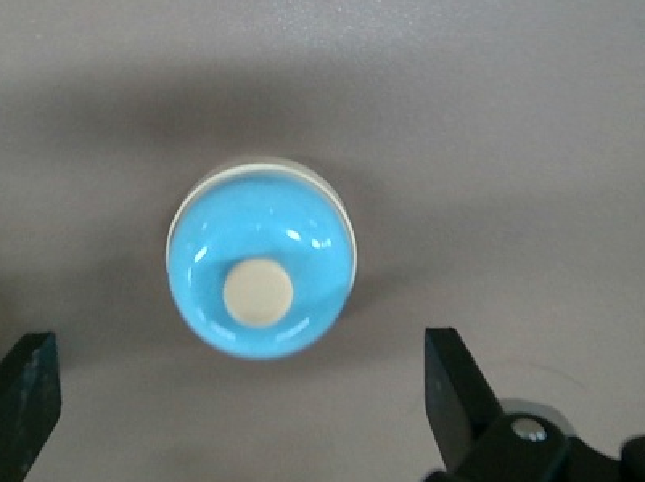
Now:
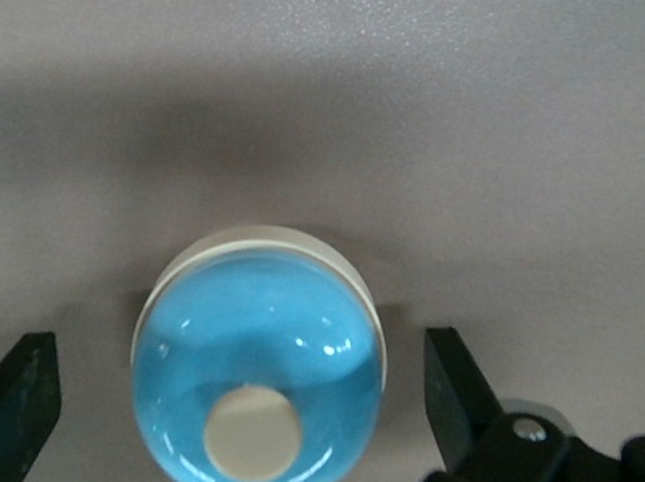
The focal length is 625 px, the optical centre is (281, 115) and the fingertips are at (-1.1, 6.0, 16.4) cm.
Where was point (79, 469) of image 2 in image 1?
[134, 340]
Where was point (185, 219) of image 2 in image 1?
[207, 152]
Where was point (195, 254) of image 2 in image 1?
[212, 176]
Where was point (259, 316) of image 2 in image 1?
[262, 217]
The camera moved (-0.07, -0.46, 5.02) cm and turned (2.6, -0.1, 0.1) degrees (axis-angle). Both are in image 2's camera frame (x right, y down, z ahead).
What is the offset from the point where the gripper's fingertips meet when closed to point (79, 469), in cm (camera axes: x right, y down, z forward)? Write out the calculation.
In image 1: (134, 340)
Lens distortion: small
Without the rotation = (134, 340) rotated by (-2.6, 0.1, -0.1) degrees = (133, 373)
Parallax in y = 373 - 469 = -96 px
Pixels from centre = 373 - 115 = 258 px
Depth = (focal length * move down - pixels from centre * move ahead) / parallax = (625 * (-0.46) - 258 * 5.02) / (-96) = (-287.5 - 1295.16) / (-96) = -1582.66 / (-96) = 16.5 cm
Right of the camera: about -5.4 cm
Down from the camera: about 9.5 cm
From the fingertips = (right, down, depth) - fingertips = (-5.4, 9.5, 16.5) - (-1.1, 6.0, 16.4) = (-4.3, 3.5, 0.1) cm
Would closing now pinch that exact spot? no
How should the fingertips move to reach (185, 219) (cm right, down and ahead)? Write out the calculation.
In image 1: (207, 152)
Lens distortion: small
Without the rotation = (207, 152) rotated by (-2.6, 0.1, -0.1) degrees = (208, 181)
Parallax in y = 181 - 219 = -38 px
Pixels from centre = 181 - 115 = 66 px
Depth = (focal length * move down - pixels from centre * move ahead) / parallax = (625 * (-0.46) - 66 * 5.02) / (-38) = (-287.5 - 331.32) / (-38) = -618.82 / (-38) = 16.3 cm
Right of the camera = (x - centre x) * depth / focal length = (185 - 281) * 16.3 / 625 = -2.5 cm
Down from the camera = (y - centre y) * depth / focal length = (219 - 115) * 16.3 / 625 = 2.7 cm
From the fingertips = (right, down, depth) - fingertips = (-2.5, 2.7, 16.3) - (-1.1, 6.0, 16.4) = (-1.4, -3.3, -0.1) cm
Would closing now pinch that exact spot? no
